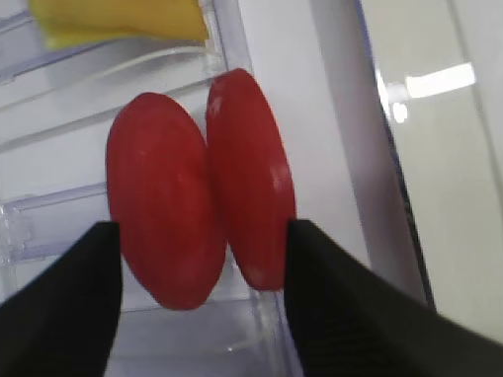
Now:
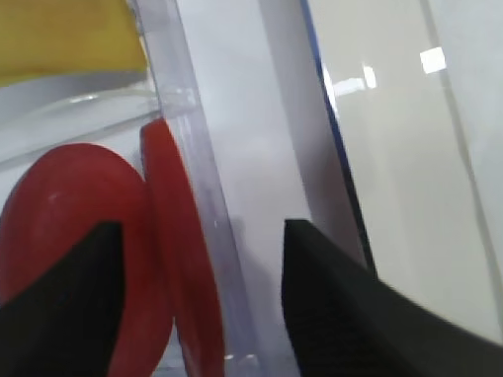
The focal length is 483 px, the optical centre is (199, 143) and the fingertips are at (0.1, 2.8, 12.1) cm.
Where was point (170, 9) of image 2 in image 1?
out of view
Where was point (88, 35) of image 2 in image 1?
[165, 3]
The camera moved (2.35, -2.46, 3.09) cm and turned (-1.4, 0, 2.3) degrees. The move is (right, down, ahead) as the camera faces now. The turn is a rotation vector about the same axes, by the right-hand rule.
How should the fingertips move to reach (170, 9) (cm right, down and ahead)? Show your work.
Same point in image 1: out of view, so can't triangulate
Estimated depth ~ 20.0 cm
Right of the camera = (x - centre x) * depth / focal length = (170 - 199) * 20.0 / 483 = -1.2 cm
Down from the camera = (y - centre y) * depth / focal length = (9 - 143) * 20.0 / 483 = -5.5 cm
Offset = (right, down, depth) - fingertips = (-1.2, -5.5, 20.0) - (0.1, 2.8, 12.1) = (-1.3, -8.3, 7.9) cm
Would closing now pinch that exact spot? no
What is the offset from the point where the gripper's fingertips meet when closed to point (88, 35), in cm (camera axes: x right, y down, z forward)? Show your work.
Same point in image 1: (165, 3)
Lens distortion: small
With the camera's turn undone = (165, 3) rotated by (1.4, 0, -2.3) degrees = (159, -8)
Disparity in x = 159 - 88 = 71 px
Pixels from centre = 159 - 199 = -40 px
Depth = (focal length * move right - pixels from centre * move ahead) / disparity = (483 * 2.35 - (-40) * 3.09) / 71 = (1135.05 - (-123.6)) / 71 = 1258.65 / 71 = 17.7 cm
Right of the camera = (x - centre x) * depth / focal length = (88 - 199) * 17.7 / 483 = -4.1 cm
Down from the camera = (y - centre y) * depth / focal length = (35 - 143) * 17.7 / 483 = -4.0 cm
Offset = (right, down, depth) - fingertips = (-4.1, -4.0, 17.7) - (0.1, 2.8, 12.1) = (-4.2, -6.8, 5.6) cm
Would closing now pinch that exact spot? no
